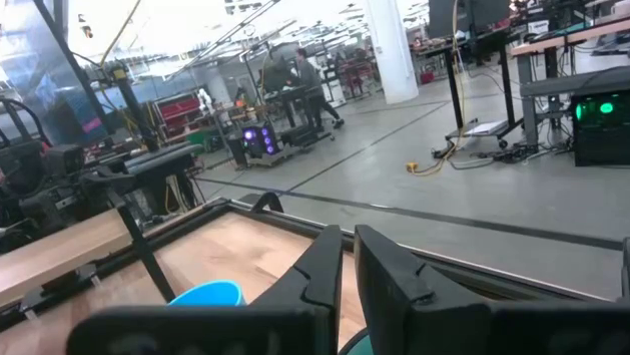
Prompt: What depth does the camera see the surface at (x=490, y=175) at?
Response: That's 247.0 cm.

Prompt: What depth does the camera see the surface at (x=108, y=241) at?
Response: That's 37.1 cm.

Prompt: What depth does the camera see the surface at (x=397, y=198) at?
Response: That's 260.4 cm.

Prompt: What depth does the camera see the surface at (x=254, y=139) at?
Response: That's 486.8 cm.

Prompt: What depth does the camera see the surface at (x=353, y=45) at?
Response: That's 572.7 cm.

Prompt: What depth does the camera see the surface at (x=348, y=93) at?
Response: That's 589.4 cm.

